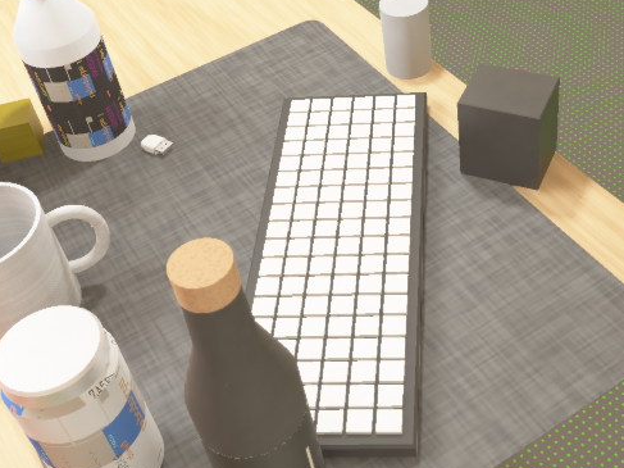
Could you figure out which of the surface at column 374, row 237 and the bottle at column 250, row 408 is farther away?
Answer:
The surface at column 374, row 237.
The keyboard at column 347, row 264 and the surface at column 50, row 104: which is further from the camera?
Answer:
The surface at column 50, row 104.
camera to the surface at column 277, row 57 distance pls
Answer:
92.1 cm.
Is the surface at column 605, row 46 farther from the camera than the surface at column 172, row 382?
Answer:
Yes.
